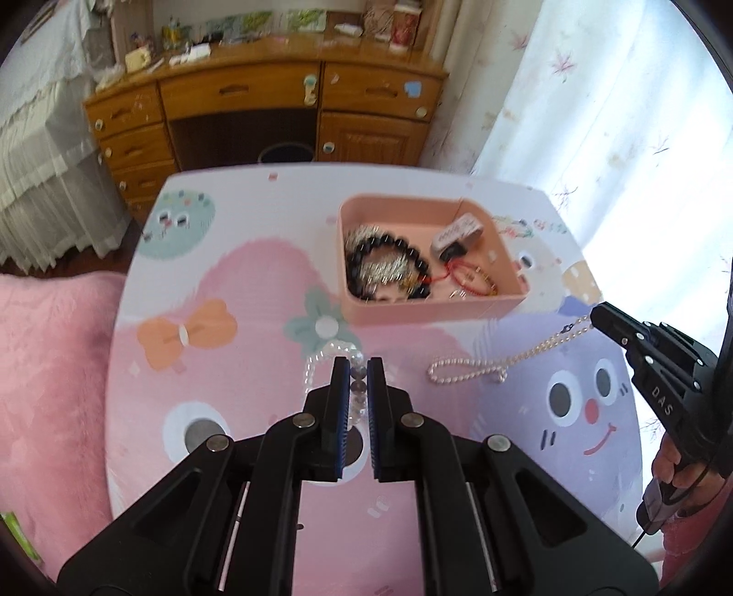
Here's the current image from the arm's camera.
So how far away from us is point (166, 310) in this picture?
1: 239 mm
2: 158 mm
3: 361 mm
1
How far is point (152, 477) from where the picture was taken?
1: 247 mm
2: 390 mm
3: 156 mm
4: 99 mm
3
Looking at this photo, what's the depth of point (490, 159)?
1: 887 mm
2: 284 mm
3: 502 mm
3
how far away is point (262, 357) from the camera in this shot
1: 490 mm
2: 112 mm
3: 234 mm
3
